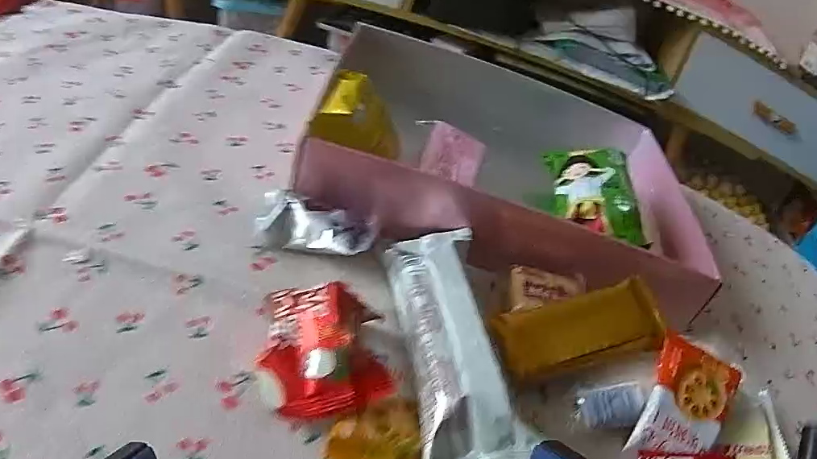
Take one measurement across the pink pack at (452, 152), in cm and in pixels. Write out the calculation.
True size ≈ 3.5 cm
Opposite edges: (424, 144), (482, 162)
Size in the image = √((482 − 424)² + (162 − 144)²) = 61 px
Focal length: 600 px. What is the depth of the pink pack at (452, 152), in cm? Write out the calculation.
Distance from the camera = focal length × true size ÷ size in the image = 600 × 3.5 ÷ 61 = 34.4 cm
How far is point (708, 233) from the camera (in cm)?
42.1
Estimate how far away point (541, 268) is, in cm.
30.7
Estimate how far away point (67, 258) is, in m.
0.255
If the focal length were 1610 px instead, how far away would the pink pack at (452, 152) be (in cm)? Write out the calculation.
Distance from the camera = focal length × true size ÷ size in the image = 1610 × 3.5 ÷ 61 = 92.4 cm
